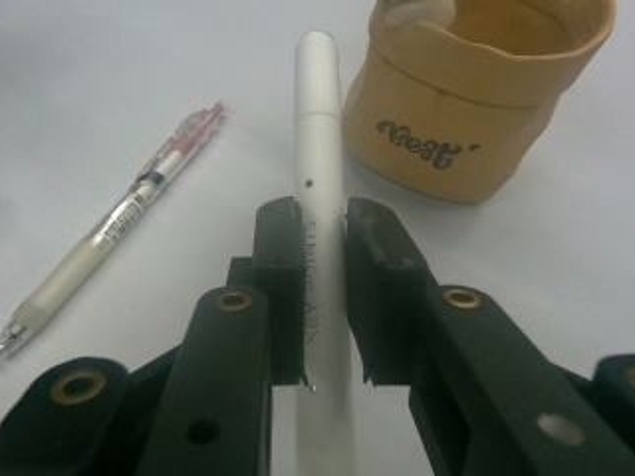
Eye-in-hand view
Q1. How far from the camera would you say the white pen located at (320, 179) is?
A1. roughly 95 mm

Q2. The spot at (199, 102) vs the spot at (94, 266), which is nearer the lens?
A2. the spot at (94, 266)

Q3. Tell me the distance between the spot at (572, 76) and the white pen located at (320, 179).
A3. roughly 101 mm

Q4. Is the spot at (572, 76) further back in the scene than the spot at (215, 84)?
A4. nope

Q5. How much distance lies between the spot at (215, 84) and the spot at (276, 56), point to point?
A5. roughly 40 mm

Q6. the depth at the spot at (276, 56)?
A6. roughly 246 mm

